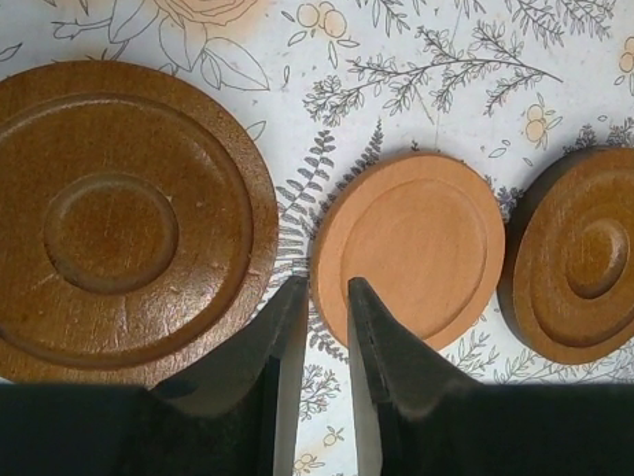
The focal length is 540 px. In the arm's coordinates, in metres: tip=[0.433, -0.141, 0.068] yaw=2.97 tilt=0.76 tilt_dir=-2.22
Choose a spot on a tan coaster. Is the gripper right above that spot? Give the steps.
Tan coaster: at (415, 227)
Going straight down, the gripper lands at: (275, 248)
Error right in the picture: about 0.061 m
Error up in the picture: about 0.001 m
Picture right, in the arm's axes = (cos(yaw), sin(yaw)) = (cos(2.97), sin(2.97)) = (-0.985, 0.171)
Picture up, in the arm's axes = (-sin(yaw), cos(yaw)) = (-0.171, -0.985)
Move = error right * picture right + error up * picture up = 0.061 * (-0.985, 0.171) + 0.001 * (-0.171, -0.985) = (-0.060, 0.009) m
Target = tip + move = (0.433, -0.141) + (-0.060, 0.009) = (0.373, -0.132) m
Length of the move = sqrt((-0.060)^2 + 0.009^2) = 0.061 m
Lined up (within 0.02 m)? 0.061 >= 0.02, so no
